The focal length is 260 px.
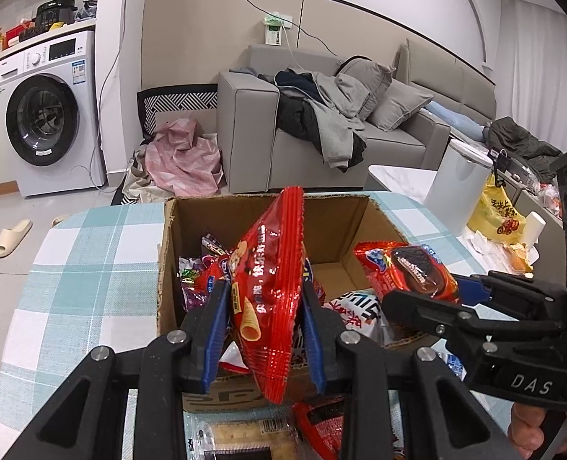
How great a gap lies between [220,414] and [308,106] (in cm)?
121.9

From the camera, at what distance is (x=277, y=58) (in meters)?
1.48

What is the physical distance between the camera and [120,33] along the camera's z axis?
0.81 metres

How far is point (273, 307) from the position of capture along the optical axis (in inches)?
3.93

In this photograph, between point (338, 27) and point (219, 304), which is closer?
point (219, 304)

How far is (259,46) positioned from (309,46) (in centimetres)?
42.5

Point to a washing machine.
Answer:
(49, 114)

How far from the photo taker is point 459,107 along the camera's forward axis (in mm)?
2109

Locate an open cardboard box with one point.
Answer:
(170, 260)

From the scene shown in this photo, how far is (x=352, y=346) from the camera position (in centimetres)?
7.4

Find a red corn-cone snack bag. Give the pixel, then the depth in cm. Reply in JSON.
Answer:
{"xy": [271, 277], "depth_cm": 10.4}

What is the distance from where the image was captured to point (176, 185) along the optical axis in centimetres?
120.9

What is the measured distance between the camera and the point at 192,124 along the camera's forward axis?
1.61 m

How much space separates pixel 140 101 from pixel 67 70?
2.229ft

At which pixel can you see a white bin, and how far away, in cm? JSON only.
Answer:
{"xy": [459, 177], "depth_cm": 55.4}

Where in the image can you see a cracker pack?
(250, 453)

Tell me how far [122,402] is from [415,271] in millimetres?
175

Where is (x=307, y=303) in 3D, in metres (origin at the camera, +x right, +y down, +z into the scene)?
(0.010, 0.030, 0.101)

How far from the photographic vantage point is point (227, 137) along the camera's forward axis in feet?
3.94

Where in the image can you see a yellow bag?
(497, 210)

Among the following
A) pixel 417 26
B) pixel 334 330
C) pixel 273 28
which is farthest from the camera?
pixel 417 26

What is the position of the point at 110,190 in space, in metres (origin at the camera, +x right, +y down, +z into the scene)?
(-1.011, -0.229, 1.258)

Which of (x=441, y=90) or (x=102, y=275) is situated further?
(x=441, y=90)
